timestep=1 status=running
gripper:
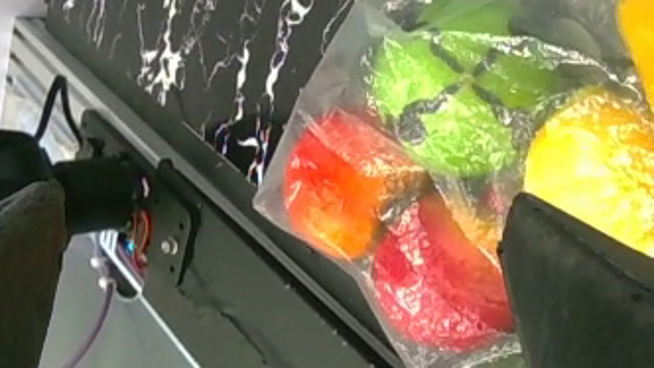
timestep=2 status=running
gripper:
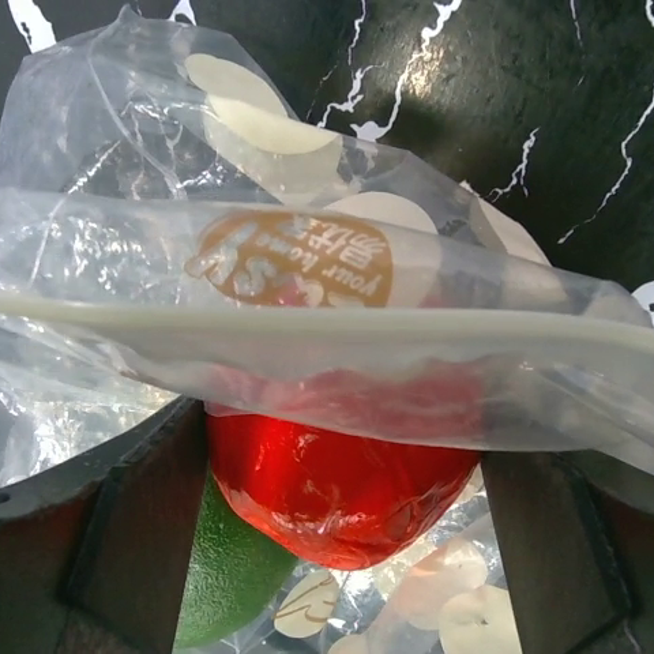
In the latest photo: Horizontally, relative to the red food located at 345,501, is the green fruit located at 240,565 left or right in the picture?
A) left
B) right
A
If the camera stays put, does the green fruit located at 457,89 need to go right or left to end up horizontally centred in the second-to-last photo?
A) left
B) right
A
